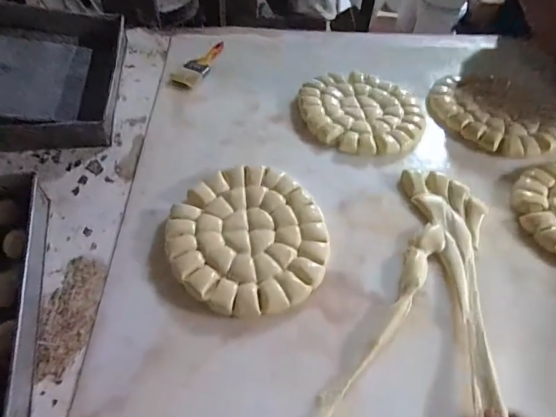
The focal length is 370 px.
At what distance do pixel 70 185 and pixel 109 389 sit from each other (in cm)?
38.0

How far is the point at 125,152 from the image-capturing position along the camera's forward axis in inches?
29.28

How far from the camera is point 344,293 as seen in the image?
1.905ft

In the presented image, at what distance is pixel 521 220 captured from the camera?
0.67m

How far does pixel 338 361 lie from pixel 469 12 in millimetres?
2581

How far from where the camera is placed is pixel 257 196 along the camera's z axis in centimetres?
66.8

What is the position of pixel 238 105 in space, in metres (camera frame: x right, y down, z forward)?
(-0.088, -0.230, 0.829)

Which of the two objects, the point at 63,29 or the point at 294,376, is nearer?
the point at 294,376

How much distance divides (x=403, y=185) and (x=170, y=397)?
1.758 feet

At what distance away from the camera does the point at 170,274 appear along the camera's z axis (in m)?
0.57

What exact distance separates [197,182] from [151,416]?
387 mm

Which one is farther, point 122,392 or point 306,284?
point 306,284

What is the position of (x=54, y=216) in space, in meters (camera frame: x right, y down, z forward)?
(-0.382, 0.014, 0.636)

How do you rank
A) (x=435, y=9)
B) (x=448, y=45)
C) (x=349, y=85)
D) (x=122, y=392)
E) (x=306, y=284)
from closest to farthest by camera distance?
(x=122, y=392), (x=306, y=284), (x=349, y=85), (x=448, y=45), (x=435, y=9)

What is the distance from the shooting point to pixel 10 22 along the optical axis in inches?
32.97

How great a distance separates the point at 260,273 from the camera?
57.5 cm

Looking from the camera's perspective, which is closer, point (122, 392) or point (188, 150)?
point (122, 392)

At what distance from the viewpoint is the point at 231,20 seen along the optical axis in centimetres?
227.7

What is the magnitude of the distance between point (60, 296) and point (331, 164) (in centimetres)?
53.6

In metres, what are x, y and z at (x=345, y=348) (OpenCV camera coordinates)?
(0.096, 0.201, 0.534)

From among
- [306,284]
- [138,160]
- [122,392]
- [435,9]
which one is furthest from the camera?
[435,9]

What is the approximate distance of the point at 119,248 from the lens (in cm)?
61.2

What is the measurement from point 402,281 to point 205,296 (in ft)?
1.01
